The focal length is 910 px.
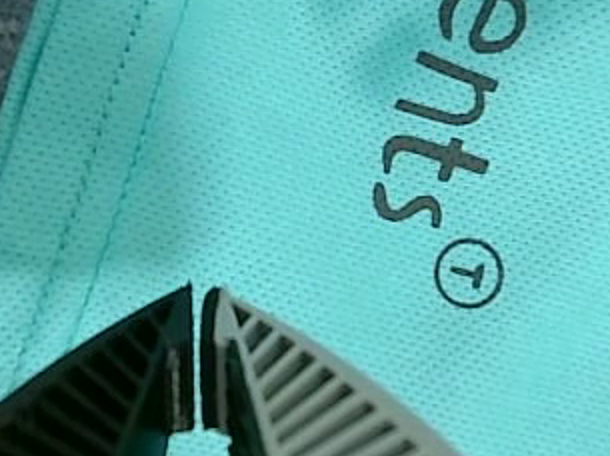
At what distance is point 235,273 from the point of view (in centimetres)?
14.0

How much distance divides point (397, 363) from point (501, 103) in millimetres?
44

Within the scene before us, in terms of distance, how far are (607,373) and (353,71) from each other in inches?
2.59

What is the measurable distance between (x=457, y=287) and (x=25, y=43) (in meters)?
0.077

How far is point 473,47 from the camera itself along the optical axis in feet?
0.465

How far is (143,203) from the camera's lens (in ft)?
0.455

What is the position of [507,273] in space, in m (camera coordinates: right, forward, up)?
(0.032, 0.150, -0.007)

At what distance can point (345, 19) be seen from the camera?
0.137 metres

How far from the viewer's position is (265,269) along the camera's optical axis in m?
0.141

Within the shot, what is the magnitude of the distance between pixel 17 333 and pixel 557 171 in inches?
3.45

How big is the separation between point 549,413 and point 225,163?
0.067 meters

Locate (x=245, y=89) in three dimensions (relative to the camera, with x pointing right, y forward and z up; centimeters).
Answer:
(-0.9, 13.6, 2.1)

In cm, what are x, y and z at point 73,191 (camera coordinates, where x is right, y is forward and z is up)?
(-3.5, 13.4, 0.5)

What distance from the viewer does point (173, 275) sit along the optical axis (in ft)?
0.455

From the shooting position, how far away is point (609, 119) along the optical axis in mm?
148

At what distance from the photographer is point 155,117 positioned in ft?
0.447

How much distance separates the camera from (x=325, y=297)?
14.4 centimetres
